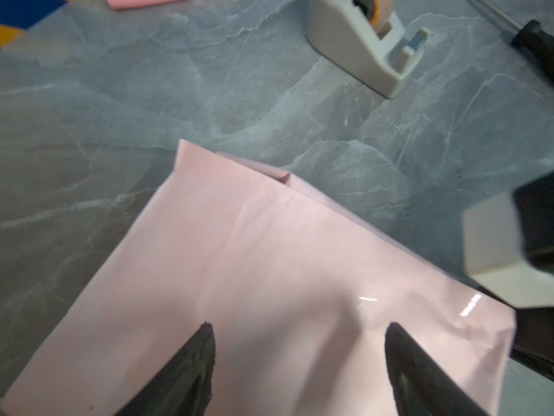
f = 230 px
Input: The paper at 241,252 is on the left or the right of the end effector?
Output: left
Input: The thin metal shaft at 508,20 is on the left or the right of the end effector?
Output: right
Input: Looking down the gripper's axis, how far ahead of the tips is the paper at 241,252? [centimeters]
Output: approximately 3.5 cm
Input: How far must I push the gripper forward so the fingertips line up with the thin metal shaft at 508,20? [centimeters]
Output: approximately 28.4 cm
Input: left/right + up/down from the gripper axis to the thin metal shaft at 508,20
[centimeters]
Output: right 25.9 cm, up 14.7 cm
